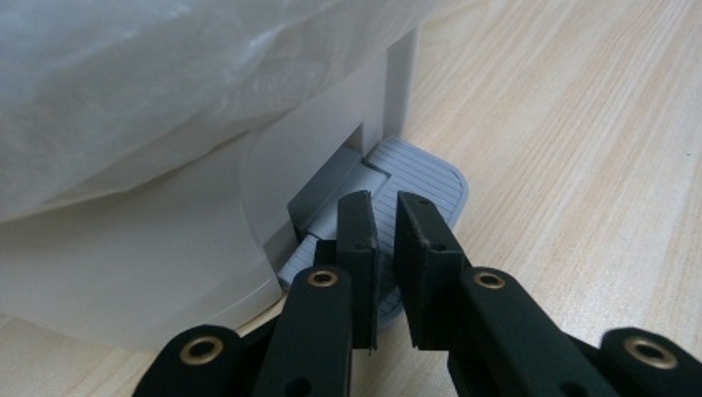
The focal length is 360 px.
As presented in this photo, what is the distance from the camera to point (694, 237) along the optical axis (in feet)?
0.402

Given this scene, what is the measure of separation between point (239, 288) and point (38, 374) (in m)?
0.082

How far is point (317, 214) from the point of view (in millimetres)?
104

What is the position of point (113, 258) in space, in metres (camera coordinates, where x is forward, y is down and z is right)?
(0.060, 0.010, -0.040)

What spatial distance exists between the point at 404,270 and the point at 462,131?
3.81 inches

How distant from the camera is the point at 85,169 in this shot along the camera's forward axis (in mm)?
43

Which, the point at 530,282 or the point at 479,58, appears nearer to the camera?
the point at 530,282

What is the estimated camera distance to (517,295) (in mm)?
62

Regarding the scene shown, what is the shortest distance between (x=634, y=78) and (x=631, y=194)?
0.256 feet

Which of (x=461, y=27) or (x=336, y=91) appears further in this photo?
(x=461, y=27)

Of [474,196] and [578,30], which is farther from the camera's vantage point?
[578,30]

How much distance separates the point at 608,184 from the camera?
138mm

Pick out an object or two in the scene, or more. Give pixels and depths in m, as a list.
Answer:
- grey ribbed pedal (423, 169): 0.118 m

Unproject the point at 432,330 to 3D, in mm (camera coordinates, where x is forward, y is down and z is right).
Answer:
(75, 27, 17)

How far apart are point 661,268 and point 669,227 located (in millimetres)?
19

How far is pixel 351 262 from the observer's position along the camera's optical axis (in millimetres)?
73

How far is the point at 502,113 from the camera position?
167 millimetres

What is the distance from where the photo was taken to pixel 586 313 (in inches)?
4.33
